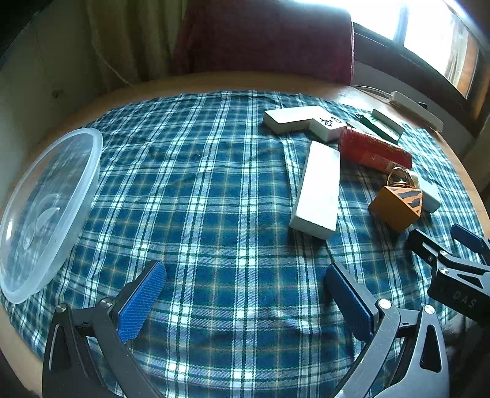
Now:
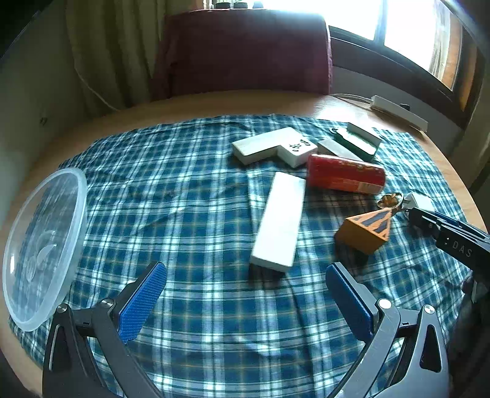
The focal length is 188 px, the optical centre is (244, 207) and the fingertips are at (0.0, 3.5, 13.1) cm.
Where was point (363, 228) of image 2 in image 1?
[399, 200]
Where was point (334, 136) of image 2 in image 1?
[359, 120]
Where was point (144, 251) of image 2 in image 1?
[164, 212]
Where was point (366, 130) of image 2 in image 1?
[390, 118]
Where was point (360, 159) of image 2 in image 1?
[388, 142]
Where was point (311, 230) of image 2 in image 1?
[347, 200]
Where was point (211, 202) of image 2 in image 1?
[244, 164]
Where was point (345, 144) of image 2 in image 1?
[371, 127]
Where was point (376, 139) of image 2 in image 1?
[400, 127]
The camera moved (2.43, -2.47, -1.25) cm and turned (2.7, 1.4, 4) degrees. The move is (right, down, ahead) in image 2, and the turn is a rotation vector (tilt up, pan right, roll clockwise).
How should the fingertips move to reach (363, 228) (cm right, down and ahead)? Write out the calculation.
Same point in image 1: (399, 200)
Lens distortion: too large to triangulate
Depth by eye ≈ 12.3 cm
Right of the camera ≈ 9.2 cm
Down from the camera ≈ 1.6 cm
Offset = (right, down, depth) - fingertips = (9.2, 1.6, 12.3) - (0.0, 3.5, 13.1) = (9.2, -1.9, -0.8) cm
Between the fingers? no
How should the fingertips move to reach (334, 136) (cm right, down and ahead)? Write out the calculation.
Same point in image 1: (359, 120)
Lens distortion: too large to triangulate
Depth by eye ≈ 23.5 cm
Right of the camera ≈ 13.0 cm
Down from the camera ≈ -10.3 cm
Offset = (right, down, depth) - fingertips = (13.0, -10.3, 23.5) - (0.0, 3.5, 13.1) = (13.0, -13.8, 10.4) cm
Between the fingers? no
